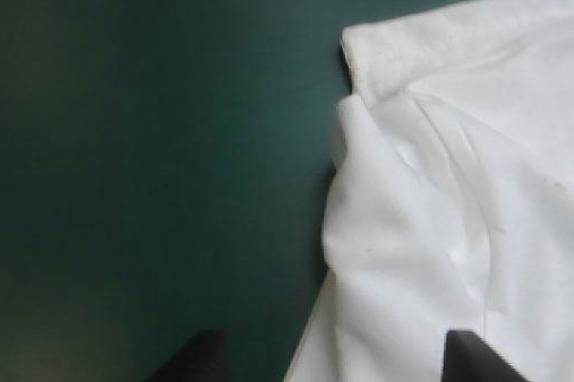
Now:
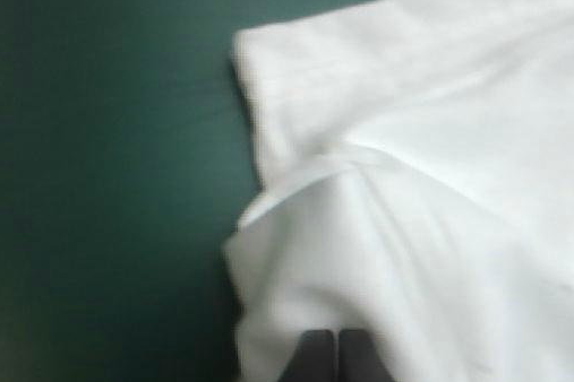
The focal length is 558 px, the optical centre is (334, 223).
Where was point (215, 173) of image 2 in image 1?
[325, 114]
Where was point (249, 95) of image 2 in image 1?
[350, 67]
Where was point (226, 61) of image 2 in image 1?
[338, 47]
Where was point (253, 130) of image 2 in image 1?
[351, 89]
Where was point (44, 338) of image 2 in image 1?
[224, 205]
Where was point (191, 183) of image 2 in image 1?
[311, 120]
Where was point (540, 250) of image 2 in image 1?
[540, 171]
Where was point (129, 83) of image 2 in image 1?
[277, 60]
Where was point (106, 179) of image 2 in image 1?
[262, 115]
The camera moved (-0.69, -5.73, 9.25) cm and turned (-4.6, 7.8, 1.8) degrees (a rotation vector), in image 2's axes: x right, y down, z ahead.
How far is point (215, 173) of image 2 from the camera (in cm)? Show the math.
Match in image 1: (325, 114)
Lens distortion: small
Corrected for the turn = (325, 114) rotated by (4.6, -7.8, -1.8) degrees = (243, 67)
Shift in y = 67 - 173 = -106 px
Pixels from centre = 67 - 223 = -156 px
Depth = (focal length × move down - pixels from centre × move ahead) / shift = (558 × (-5.73) - (-156) × 9.25) / (-106) = (-3197.34 - (-1443)) / (-106) = -1754.34 / (-106) = 16.6 cm
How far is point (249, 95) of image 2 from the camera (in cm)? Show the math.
Match in image 1: (350, 67)
Lens distortion: small
Corrected for the turn = (350, 67) rotated by (4.6, -7.8, -1.8) degrees = (267, 17)
Shift in y = 17 - 95 = -78 px
Pixels from centre = 17 - 223 = -206 px
Depth = (focal length × move down - pixels from centre × move ahead) / shift = (558 × (-5.73) - (-206) × 9.25) / (-78) = (-3197.34 - (-1905.5)) / (-78) = -1291.84 / (-78) = 16.6 cm
